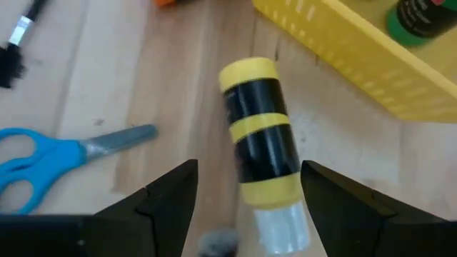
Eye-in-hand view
(1) If columns are counted from the image's right edge, is the green bottle @ (421, 18)'s column number minus the blue scissors @ (61, 155)'s negative or positive?
Solution: negative
(2) If this photo were flipped vertically, which side of the green bottle @ (421, 18) would the blue scissors @ (61, 155) appear on, right or left?
Solution: left
